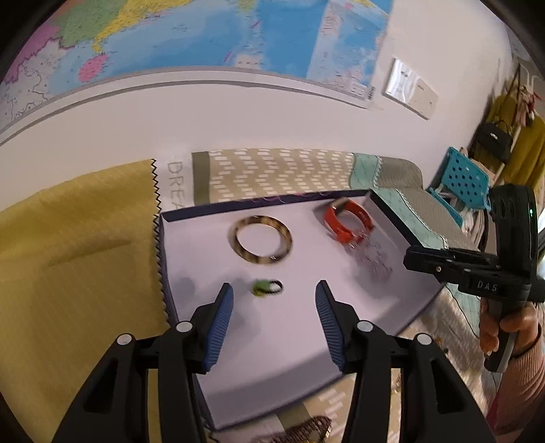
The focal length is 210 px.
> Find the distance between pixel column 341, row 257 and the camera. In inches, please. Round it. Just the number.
9
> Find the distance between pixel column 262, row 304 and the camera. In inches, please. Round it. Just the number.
7
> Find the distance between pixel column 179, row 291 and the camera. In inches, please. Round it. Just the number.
6
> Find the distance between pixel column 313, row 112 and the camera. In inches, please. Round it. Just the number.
11
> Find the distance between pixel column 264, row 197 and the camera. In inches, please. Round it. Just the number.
9
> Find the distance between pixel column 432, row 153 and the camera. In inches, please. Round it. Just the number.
21
